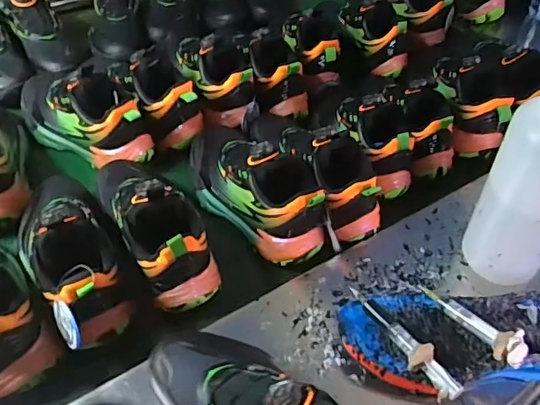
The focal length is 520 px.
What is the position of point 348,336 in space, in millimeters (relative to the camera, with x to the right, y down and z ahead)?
(80, 134, 525)

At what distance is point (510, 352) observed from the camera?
1.572 ft

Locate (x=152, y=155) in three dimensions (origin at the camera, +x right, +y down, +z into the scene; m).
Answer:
(-0.166, -0.068, 0.749)

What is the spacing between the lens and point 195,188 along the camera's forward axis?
721mm

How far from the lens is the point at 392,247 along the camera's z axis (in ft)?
2.072

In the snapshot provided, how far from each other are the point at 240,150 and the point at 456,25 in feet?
2.031

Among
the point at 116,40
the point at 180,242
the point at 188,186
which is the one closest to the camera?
the point at 180,242

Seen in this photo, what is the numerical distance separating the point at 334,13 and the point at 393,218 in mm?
468

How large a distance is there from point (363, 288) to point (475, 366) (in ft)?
0.487

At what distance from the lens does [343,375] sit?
527 mm

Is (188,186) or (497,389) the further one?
(188,186)

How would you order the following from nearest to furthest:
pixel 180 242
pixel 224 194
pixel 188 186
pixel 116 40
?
pixel 180 242
pixel 224 194
pixel 188 186
pixel 116 40

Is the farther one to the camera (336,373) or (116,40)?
(116,40)

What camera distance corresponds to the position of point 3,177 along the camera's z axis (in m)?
0.663

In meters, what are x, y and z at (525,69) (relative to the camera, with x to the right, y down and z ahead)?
(0.391, -0.204, 0.749)

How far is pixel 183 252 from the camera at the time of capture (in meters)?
0.531

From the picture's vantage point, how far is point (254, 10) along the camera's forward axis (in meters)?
1.041

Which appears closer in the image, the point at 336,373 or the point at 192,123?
the point at 336,373

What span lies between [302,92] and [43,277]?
0.465 m

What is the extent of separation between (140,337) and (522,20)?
0.977 meters

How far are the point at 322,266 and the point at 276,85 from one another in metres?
0.302

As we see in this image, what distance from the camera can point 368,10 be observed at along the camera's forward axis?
0.887m

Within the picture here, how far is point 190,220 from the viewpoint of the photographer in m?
0.582
